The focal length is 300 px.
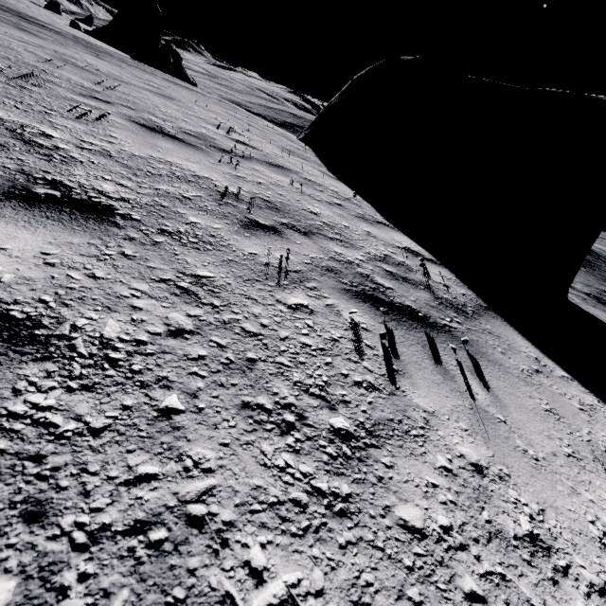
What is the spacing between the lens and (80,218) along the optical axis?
1.71m

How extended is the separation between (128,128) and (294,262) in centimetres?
314

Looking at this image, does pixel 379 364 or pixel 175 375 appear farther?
pixel 379 364

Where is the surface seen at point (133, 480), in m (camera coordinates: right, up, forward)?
(-0.43, -0.45, 0.78)

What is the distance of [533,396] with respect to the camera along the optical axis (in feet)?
6.65

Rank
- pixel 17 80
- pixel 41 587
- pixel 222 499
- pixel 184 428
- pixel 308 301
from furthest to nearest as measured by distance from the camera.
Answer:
pixel 17 80 → pixel 308 301 → pixel 184 428 → pixel 222 499 → pixel 41 587

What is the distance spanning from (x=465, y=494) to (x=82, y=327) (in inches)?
61.0

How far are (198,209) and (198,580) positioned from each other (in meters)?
2.31

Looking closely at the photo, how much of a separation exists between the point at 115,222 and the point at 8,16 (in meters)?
15.1

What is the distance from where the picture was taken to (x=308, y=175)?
5.68 m

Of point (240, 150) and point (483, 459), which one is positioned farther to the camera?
point (240, 150)

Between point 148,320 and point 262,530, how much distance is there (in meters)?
0.88

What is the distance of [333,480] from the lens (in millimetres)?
984

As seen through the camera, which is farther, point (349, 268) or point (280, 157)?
point (280, 157)

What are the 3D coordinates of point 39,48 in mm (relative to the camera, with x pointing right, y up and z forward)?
(-5541, 5342, 6367)

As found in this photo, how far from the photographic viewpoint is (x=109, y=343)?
109cm

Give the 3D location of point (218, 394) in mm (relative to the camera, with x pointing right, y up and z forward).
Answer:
(-305, -329, 1090)

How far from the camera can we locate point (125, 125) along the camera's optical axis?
3.82 m

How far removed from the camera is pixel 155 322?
1.27 metres

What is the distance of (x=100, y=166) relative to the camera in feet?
7.80

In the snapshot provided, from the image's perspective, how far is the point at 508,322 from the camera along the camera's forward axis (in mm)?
3178

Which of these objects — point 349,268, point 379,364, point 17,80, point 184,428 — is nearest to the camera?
point 184,428

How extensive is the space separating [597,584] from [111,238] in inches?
99.6
